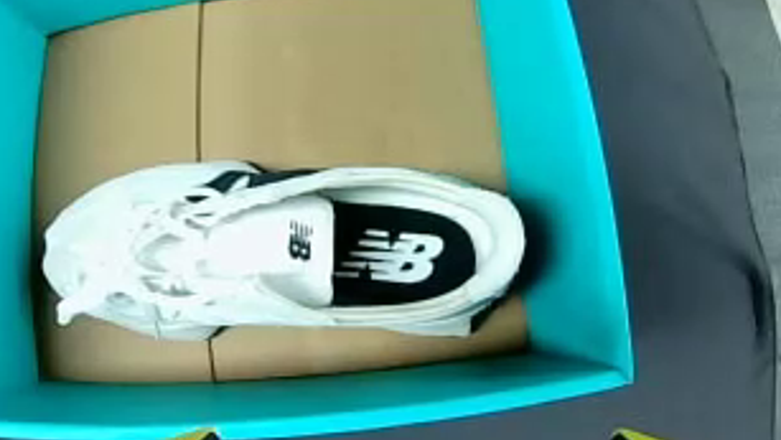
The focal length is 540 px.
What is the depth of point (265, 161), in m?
0.35
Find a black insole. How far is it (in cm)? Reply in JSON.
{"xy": [398, 255], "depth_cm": 30.2}
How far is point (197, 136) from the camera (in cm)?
34.7
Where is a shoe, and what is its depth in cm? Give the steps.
Position in the image: (171, 253)
Edge pixels: (283, 171), (283, 324)
Size in pixels = 324 - 171 = 153 px
Physical size: about 7.5 cm
Distance from the camera = focal length * physical size / size in pixels = 540 * 7.5 / 153 = 26.5 cm
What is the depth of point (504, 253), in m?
0.24
